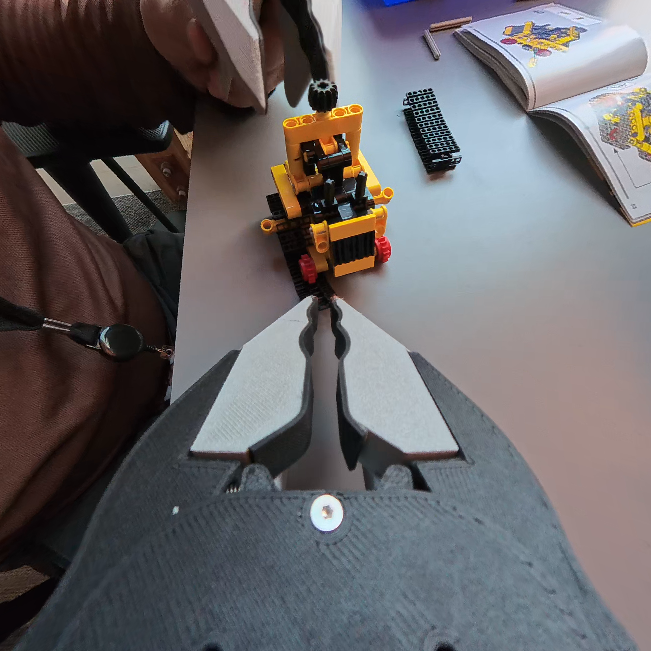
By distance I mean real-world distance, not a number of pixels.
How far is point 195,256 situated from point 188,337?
0.197ft

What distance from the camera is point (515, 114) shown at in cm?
21.7

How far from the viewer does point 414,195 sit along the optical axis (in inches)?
7.77

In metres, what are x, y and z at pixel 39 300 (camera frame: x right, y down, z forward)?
(-0.207, -0.018, 0.198)

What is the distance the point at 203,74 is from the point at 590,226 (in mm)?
297

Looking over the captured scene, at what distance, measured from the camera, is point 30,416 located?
0.640 feet

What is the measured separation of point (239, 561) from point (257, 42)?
0.180 m

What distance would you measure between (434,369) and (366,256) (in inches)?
3.34

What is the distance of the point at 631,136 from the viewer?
18.4cm

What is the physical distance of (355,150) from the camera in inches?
5.69

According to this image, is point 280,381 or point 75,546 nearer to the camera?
point 280,381

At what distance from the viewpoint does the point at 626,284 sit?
163mm

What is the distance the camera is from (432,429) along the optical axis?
2.74 inches

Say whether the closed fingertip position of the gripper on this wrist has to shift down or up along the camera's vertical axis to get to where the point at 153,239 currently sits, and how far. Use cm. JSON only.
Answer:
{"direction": "up", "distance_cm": 10.8}

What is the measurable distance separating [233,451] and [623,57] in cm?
37.6

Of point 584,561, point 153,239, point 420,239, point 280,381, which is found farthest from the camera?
point 153,239

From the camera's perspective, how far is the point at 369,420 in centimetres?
7.2

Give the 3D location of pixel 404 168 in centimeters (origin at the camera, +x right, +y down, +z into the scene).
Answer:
(6.0, -11.9, 20.7)

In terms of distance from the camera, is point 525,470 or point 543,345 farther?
point 543,345

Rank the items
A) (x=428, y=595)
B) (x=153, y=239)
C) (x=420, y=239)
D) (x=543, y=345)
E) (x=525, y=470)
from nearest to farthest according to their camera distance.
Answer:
1. (x=428, y=595)
2. (x=525, y=470)
3. (x=543, y=345)
4. (x=420, y=239)
5. (x=153, y=239)

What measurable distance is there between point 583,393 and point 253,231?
0.726ft

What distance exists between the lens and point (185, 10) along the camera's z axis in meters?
0.172

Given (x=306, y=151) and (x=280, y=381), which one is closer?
(x=280, y=381)

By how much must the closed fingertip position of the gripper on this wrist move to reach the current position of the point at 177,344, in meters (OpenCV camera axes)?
(-0.092, 0.026, 0.018)

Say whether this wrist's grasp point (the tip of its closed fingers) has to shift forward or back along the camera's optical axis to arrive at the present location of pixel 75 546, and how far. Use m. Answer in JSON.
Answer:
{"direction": "forward", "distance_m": 0.091}

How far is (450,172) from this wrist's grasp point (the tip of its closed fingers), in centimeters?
14.4

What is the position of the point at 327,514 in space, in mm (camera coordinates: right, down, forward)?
(0, 36, 52)
